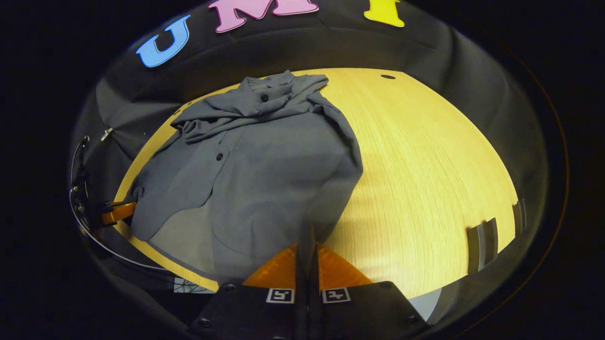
### From the viewpoint of this shot, is point column 189, row 225 under 41 centimeters away?
Yep.

### Compare point column 425, row 164 with point column 342, row 81: which one is closer to the camera?
Point column 425, row 164.

### From where this photo was taken, how far away is point column 346, row 199?
~16.5 centimeters.

